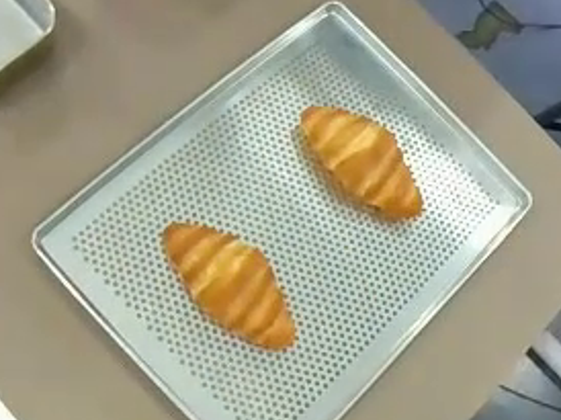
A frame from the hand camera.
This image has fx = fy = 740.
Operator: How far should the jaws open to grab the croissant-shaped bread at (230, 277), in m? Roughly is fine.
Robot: around 0.07m
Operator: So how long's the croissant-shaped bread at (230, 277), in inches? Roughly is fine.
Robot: around 5in
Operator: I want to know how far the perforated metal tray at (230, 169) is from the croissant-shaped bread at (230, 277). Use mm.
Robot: around 125mm
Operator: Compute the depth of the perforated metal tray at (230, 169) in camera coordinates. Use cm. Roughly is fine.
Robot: around 69cm
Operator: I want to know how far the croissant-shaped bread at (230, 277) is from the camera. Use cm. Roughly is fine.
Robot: around 62cm
